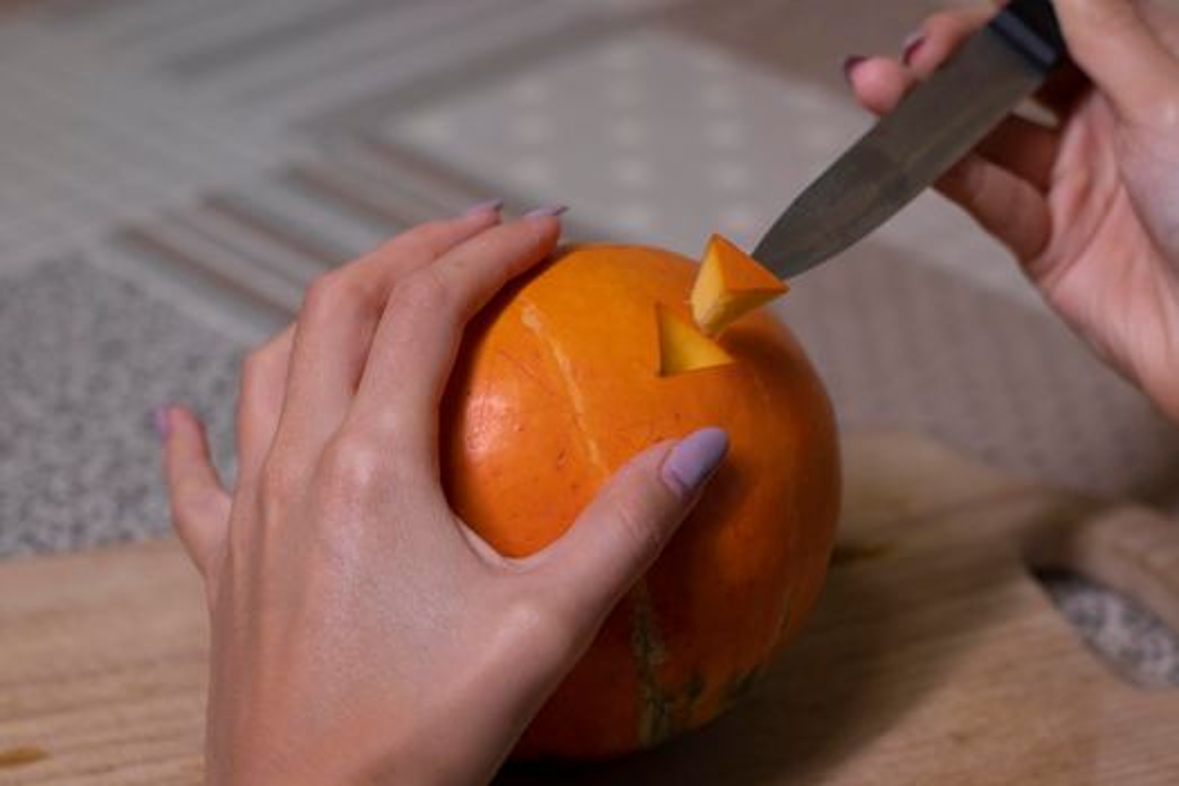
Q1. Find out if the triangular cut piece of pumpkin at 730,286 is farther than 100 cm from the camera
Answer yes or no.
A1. no

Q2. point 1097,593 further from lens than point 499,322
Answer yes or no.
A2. yes

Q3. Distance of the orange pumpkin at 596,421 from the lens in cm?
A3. 83.2 cm

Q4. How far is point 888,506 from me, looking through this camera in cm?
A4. 107.3 cm

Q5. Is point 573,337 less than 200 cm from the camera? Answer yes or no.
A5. yes

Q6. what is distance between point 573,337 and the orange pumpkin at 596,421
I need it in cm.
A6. 2.9 cm

